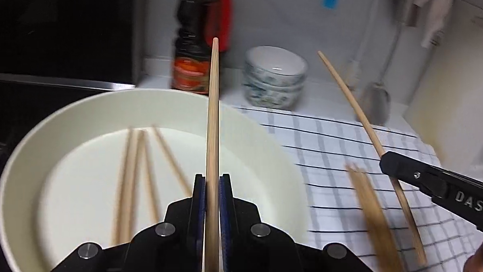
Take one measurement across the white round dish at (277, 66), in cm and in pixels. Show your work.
Actual span ≈ 11.1 cm
Edge pixels: (245, 59), (306, 73)
Apparent span = √((306 - 245)² + (73 - 59)²) = 63 px
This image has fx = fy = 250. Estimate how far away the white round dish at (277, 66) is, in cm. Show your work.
Depth = focal length · actual span / apparent span = 250 · 11.1 / 63 = 44.0 cm
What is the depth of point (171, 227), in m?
0.08
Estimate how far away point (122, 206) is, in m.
0.23
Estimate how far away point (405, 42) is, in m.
0.46
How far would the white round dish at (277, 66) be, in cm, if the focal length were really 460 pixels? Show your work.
Depth = focal length · actual span / apparent span = 460 · 11.1 / 63 = 81.0 cm
